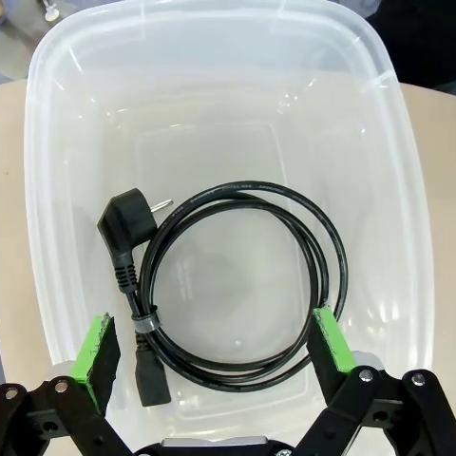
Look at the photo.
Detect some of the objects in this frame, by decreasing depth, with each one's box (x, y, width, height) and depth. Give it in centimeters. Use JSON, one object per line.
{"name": "clear plastic bin", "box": [25, 0, 409, 450], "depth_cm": 25.5}
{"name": "black power cable", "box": [99, 180, 249, 212], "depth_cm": 21.6}

